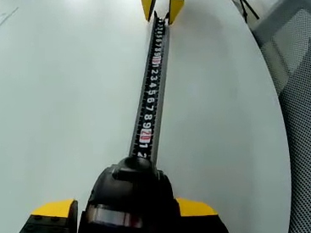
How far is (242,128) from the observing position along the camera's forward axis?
0.197 metres

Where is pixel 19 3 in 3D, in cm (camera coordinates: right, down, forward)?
(-38.8, -35.3, 34.6)

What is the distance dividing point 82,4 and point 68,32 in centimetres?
11.6

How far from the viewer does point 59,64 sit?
21.9 cm

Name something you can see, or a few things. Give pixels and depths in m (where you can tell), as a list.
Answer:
- case [127, 228]
- blade [151, 90]: 0.199 m

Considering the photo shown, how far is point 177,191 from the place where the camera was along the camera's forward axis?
15.6 centimetres

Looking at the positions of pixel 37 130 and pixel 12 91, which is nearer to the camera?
pixel 37 130

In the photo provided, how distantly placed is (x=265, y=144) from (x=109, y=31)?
277mm

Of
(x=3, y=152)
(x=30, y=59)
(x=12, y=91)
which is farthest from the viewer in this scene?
(x=30, y=59)

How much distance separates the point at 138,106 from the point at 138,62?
0.241 feet

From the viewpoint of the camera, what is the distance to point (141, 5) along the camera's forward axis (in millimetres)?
318

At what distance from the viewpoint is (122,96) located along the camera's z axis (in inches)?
7.89

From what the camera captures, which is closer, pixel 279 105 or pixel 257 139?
pixel 257 139

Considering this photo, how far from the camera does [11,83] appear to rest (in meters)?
0.197

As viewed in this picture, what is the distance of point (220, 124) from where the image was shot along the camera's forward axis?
196 millimetres

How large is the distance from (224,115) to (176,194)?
0.107 m

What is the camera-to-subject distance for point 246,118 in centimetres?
20.5

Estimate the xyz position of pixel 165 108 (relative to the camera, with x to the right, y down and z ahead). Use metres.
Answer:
(0.011, -0.009, 0.199)
